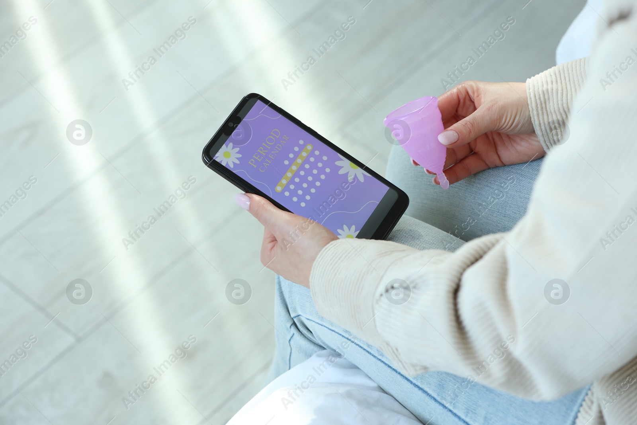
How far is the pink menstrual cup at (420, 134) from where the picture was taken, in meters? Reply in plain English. It's about 0.405 m away.
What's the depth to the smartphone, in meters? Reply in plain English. Roughly 0.417 m.
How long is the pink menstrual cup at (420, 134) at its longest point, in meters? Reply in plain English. It's 0.064 m long.
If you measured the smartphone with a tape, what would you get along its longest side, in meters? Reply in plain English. It's 0.141 m long.
